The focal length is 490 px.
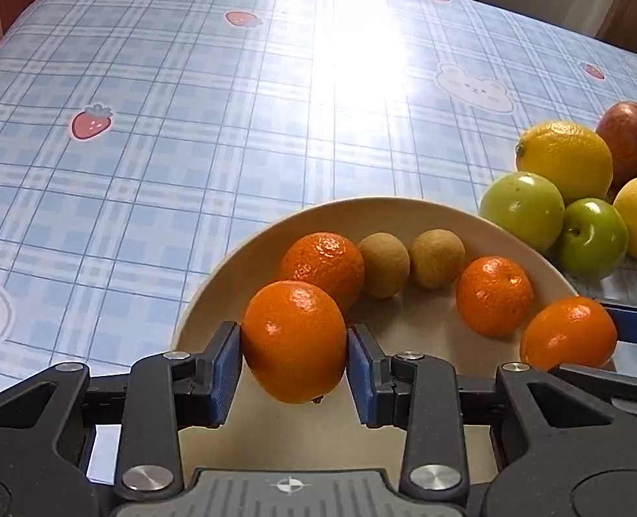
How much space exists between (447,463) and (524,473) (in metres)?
0.01

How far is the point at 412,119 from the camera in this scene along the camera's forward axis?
308 mm

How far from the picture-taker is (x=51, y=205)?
0.728 ft

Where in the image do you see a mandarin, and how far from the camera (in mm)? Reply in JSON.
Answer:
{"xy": [293, 338], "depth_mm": 135}

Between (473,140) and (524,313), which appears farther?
(473,140)

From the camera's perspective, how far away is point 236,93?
0.29 meters

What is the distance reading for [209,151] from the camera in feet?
0.85

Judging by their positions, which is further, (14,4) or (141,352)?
(14,4)

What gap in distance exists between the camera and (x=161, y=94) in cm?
28.1

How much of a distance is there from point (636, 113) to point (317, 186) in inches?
9.15

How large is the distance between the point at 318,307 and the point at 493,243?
12.3cm

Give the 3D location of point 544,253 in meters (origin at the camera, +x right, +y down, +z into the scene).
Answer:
(0.124, -0.001, 0.248)

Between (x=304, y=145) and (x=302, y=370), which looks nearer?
(x=302, y=370)

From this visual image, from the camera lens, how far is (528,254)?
22.2cm

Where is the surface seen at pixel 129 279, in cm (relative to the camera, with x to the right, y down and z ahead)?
(-8.5, 1.0, 21.0)

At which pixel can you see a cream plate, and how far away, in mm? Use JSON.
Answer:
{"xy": [204, 299], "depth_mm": 182}

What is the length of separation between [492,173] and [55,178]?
258mm

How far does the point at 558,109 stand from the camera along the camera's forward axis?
35.7cm

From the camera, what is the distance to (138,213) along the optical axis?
9.06 inches
